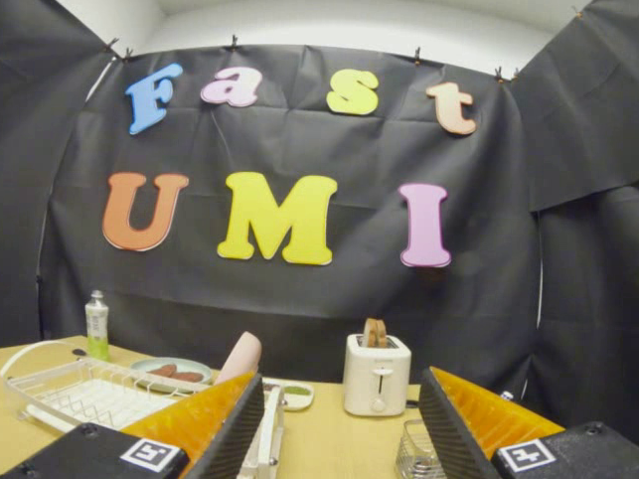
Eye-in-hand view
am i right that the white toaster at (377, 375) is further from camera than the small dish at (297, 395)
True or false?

false

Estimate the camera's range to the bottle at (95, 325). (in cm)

59.2 centimetres

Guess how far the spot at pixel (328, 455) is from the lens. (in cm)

37.3 centimetres

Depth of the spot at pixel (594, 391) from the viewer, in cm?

50.8 centimetres

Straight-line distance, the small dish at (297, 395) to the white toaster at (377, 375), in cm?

21.1 centimetres

